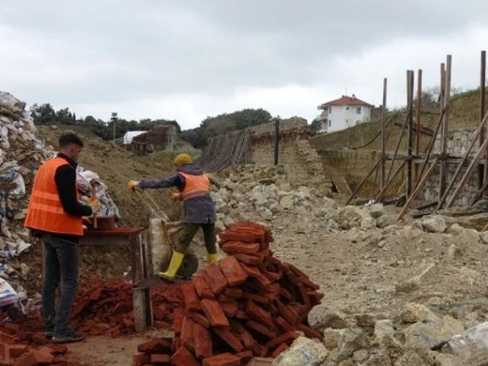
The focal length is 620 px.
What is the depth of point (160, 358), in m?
4.328
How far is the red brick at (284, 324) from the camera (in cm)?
482.0
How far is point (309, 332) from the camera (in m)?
5.047
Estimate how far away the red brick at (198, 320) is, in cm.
436.9
